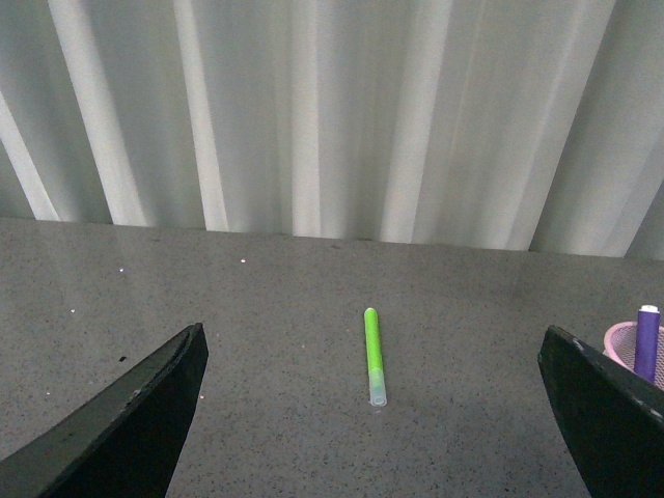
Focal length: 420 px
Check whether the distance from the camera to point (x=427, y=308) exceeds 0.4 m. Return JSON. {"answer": true}
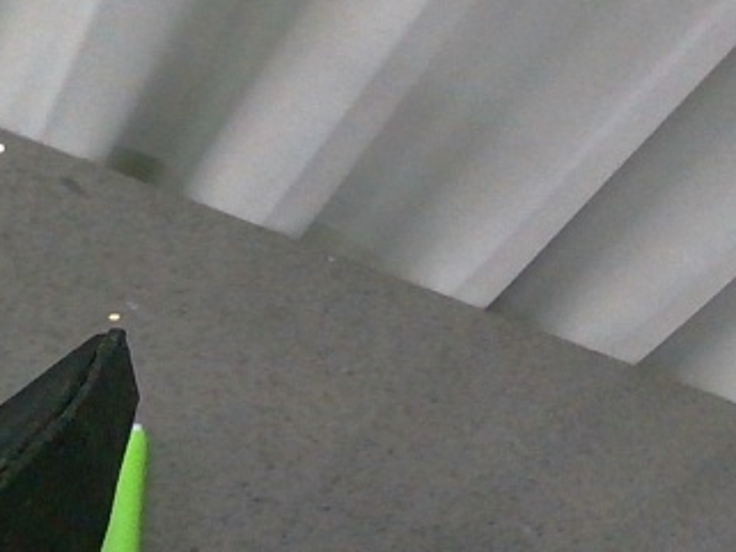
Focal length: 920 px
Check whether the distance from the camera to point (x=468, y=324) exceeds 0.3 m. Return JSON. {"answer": true}
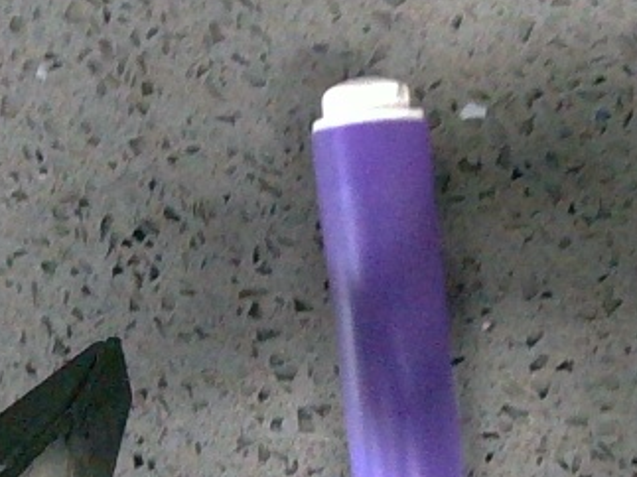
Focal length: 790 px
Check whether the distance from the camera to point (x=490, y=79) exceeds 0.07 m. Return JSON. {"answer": true}
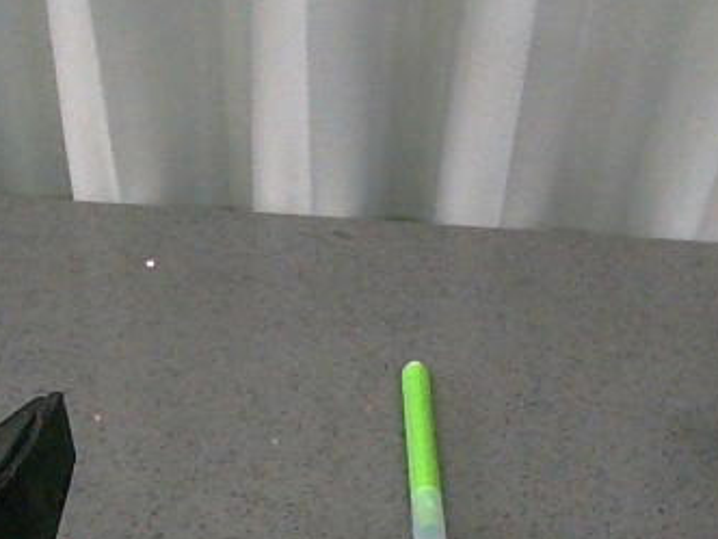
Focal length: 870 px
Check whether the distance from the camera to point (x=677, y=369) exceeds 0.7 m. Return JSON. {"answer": false}
